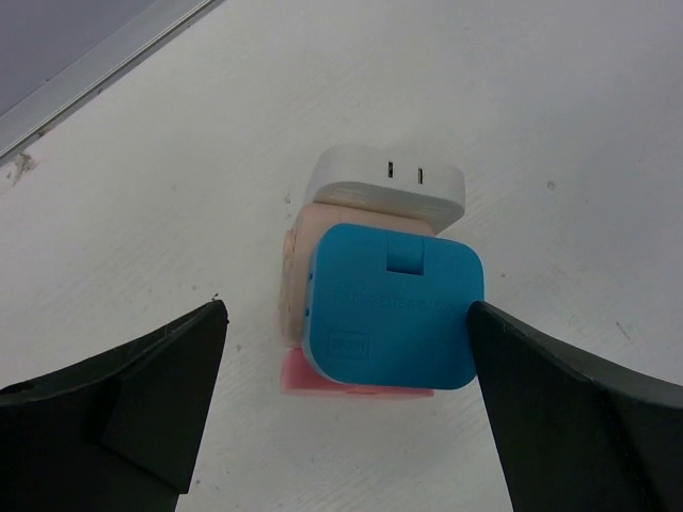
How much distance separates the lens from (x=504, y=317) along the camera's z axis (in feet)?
0.410

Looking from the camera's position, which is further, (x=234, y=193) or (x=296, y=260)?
(x=234, y=193)

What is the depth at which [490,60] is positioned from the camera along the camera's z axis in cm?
23.0

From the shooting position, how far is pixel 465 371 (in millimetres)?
142

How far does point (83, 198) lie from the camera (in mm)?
242

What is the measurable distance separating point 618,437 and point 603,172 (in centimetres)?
19.9

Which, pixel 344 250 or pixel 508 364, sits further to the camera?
pixel 344 250

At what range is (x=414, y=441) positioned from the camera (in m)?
0.225

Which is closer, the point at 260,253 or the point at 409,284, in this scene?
the point at 409,284

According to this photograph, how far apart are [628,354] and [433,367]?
14.4 cm

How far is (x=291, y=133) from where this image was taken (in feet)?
0.773

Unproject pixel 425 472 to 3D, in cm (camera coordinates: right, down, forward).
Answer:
(4.0, 11.2, 22.4)

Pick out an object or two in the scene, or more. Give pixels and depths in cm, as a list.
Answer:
- blue square plug (394, 309): 14.0 cm
- white adapter (390, 181): 15.2 cm

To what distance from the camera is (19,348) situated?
0.791ft

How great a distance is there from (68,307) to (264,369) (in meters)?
0.120

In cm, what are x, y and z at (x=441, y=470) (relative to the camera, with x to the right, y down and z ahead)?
(4.9, 11.1, 22.3)

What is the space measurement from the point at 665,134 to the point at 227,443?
29.1 cm

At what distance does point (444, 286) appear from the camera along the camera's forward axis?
0.144 m
